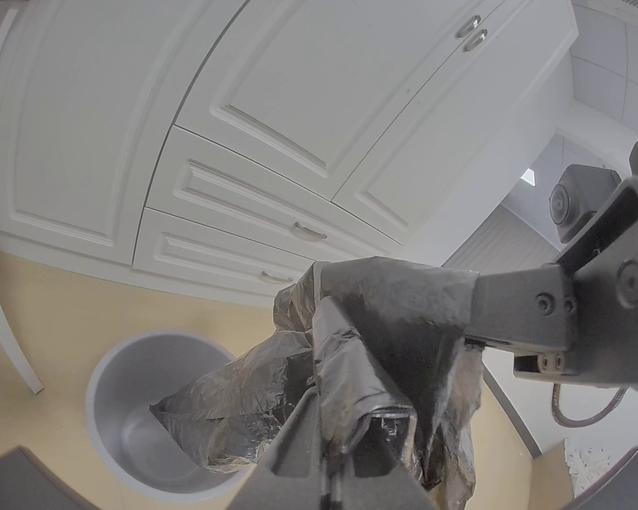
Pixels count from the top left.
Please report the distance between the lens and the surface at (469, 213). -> 178.5 centimeters
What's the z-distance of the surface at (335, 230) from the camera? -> 65.9 centimeters
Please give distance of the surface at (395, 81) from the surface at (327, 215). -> 37.4 centimeters
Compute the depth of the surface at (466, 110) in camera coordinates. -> 51.9 centimeters
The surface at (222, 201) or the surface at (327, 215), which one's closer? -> the surface at (222, 201)
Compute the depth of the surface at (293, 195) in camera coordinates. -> 53.7 centimeters
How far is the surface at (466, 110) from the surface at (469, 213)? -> 157.2 centimeters
